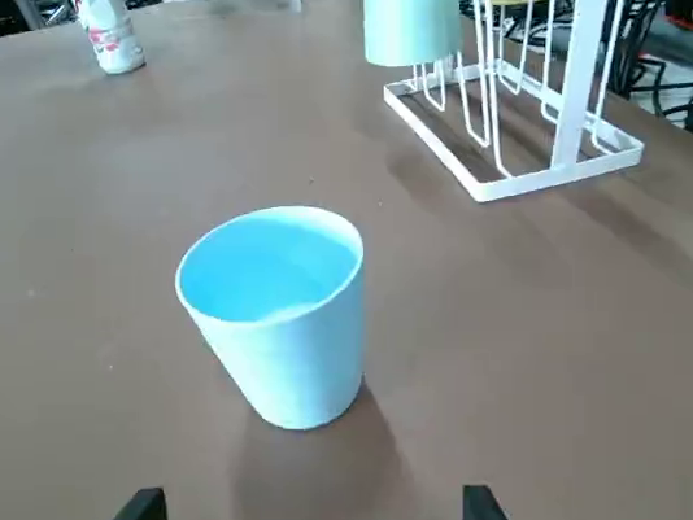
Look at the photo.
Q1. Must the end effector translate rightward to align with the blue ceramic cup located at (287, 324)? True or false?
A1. False

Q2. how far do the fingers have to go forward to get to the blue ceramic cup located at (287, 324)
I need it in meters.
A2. About 0.028 meters

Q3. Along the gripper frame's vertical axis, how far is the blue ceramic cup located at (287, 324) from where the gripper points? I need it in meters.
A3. Up: 0.048 meters

